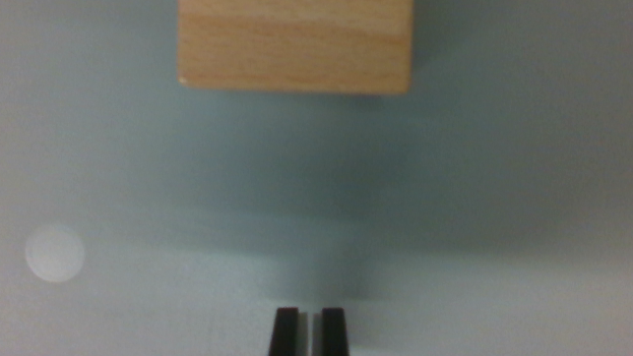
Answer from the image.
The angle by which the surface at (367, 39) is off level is 1°.
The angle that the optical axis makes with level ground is 80°.
